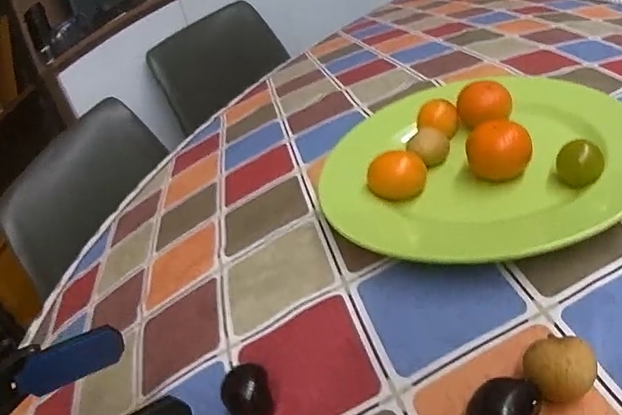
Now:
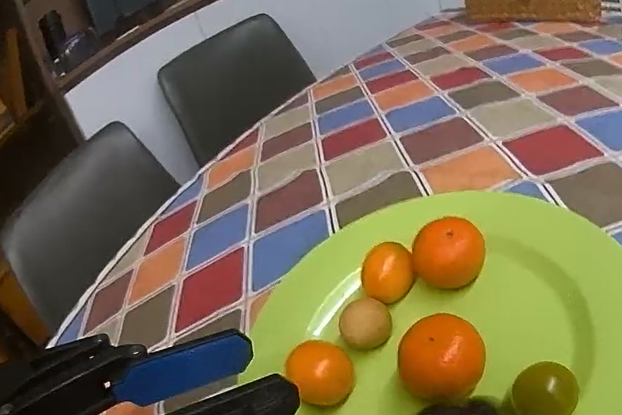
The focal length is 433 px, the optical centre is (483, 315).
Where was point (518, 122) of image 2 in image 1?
[507, 51]
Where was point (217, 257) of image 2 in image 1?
[258, 155]
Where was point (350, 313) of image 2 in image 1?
[417, 137]
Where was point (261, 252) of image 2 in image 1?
[304, 143]
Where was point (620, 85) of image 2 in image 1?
[585, 26]
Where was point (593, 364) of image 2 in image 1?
[607, 154]
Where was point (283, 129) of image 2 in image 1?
[291, 77]
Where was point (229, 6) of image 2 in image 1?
out of view
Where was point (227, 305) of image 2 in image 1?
[280, 177]
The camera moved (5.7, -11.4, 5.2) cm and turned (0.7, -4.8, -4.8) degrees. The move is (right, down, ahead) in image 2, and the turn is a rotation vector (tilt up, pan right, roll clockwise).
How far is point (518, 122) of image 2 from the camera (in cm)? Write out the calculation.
Same point in image 1: (507, 51)
Lens distortion: too large to triangulate
Depth ≈ 38.0 cm
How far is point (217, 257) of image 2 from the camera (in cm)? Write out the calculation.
Same point in image 1: (258, 155)
Lens distortion: too large to triangulate
Depth ≈ 31.9 cm
